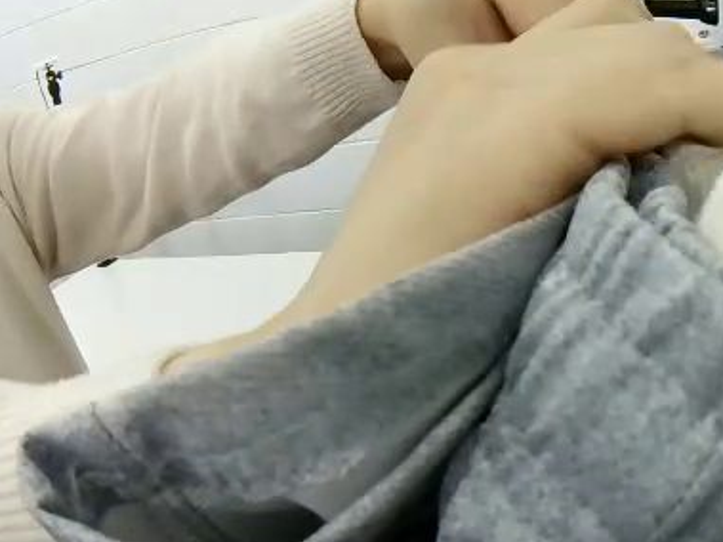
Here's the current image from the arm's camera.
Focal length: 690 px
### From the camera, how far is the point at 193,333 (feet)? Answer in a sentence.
Its depth is about 4.4 ft.

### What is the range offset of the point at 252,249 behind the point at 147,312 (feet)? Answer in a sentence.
That's about 2.0 ft.

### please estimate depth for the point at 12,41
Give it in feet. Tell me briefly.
About 6.8 ft from the camera.

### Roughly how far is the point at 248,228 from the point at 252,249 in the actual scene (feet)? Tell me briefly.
Straight line: 0.2 ft.

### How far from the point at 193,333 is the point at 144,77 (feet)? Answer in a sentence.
The distance is about 3.3 ft.

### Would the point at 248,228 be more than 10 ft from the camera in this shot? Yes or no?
No

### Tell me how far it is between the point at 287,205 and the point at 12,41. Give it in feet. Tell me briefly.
Best guess: 3.8 ft.

